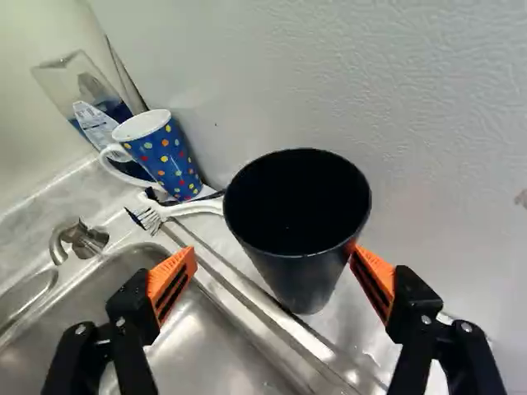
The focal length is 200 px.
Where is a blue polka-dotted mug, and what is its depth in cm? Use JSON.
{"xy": [170, 160], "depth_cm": 31.0}
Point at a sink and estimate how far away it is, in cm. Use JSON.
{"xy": [185, 341], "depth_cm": 39.9}
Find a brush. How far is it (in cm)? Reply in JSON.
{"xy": [179, 210], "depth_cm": 33.2}
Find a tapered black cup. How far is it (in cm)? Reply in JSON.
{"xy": [297, 226], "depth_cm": 18.8}
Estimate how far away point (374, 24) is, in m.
0.095
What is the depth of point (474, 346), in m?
0.088
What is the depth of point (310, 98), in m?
0.144
